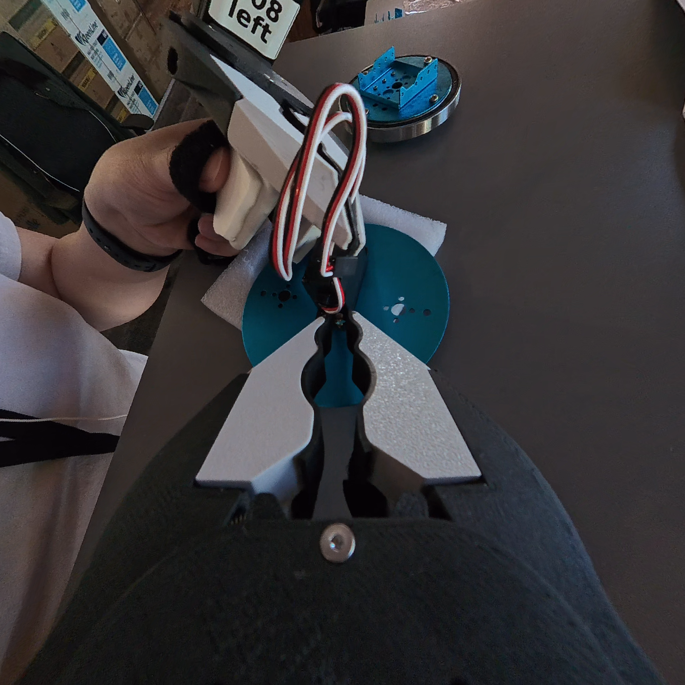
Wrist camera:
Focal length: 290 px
The spot at pixel (472,160) lies at roughly 20.7 centimeters from the camera.
The spot at pixel (472,160) and the spot at pixel (372,7) sit about 173.9 centimeters from each other.
distance from the spot at pixel (321,6) to the spot at pixel (433,42) is roughly 254.3 centimeters
The spot at pixel (198,493) and the spot at pixel (390,501) sit about 4.6 centimeters from each other.
The estimated depth of the spot at pixel (372,7) from the camera is 128.3 centimeters.
In this photo, of the spot at pixel (198,493) and the spot at pixel (50,391), the one closer to the camera is the spot at pixel (198,493).
The depth of the spot at pixel (390,501) is 7.4 centimeters.
The depth of the spot at pixel (321,6) is 190.2 centimeters.
